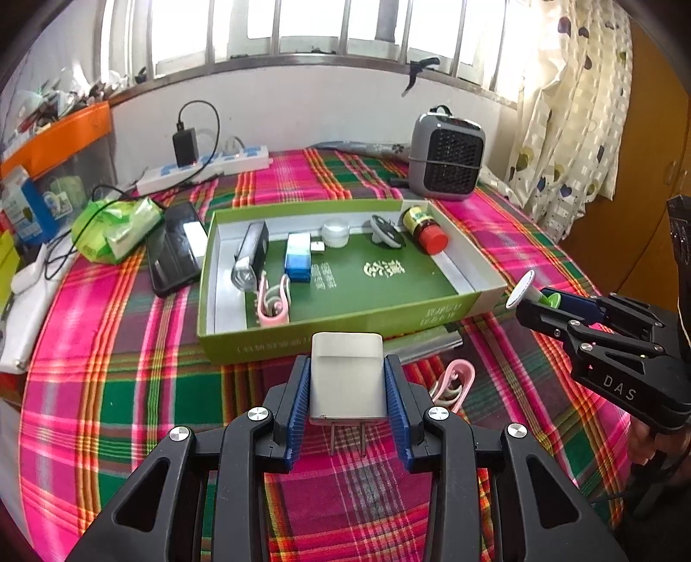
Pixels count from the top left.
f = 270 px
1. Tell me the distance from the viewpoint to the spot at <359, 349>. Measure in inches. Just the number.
4.5
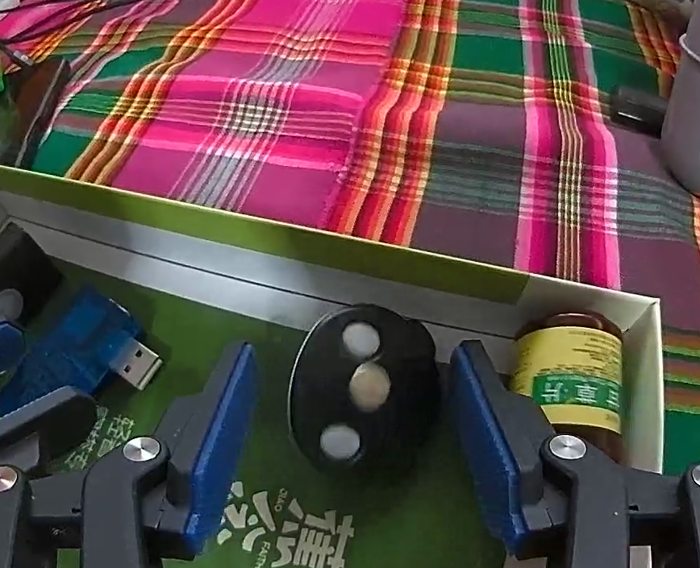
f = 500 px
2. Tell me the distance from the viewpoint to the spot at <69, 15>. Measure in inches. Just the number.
11.9
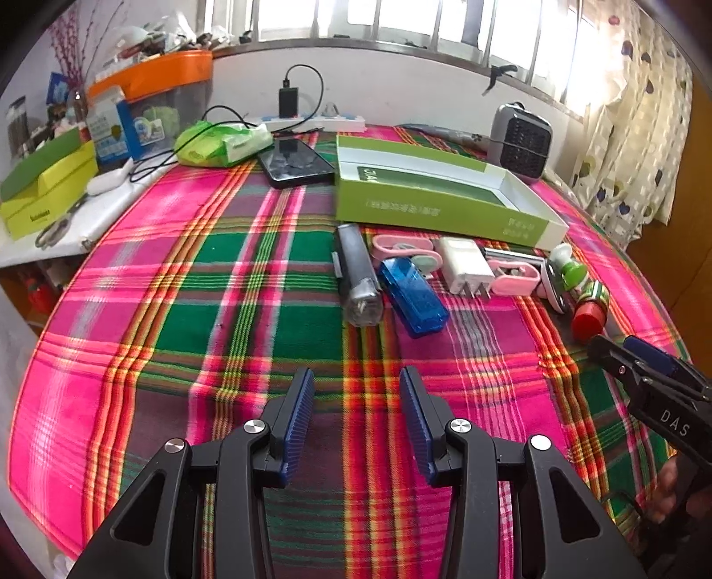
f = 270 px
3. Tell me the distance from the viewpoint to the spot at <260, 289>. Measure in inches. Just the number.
6.6
